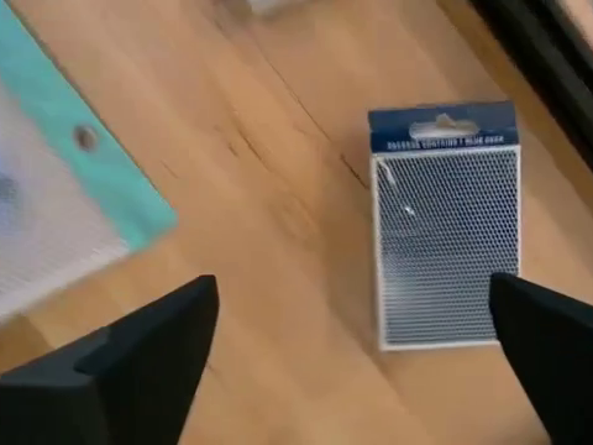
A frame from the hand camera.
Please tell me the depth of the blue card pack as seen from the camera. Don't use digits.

seventeen centimetres

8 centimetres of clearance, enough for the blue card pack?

yes

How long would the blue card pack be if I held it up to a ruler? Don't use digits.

eleven centimetres

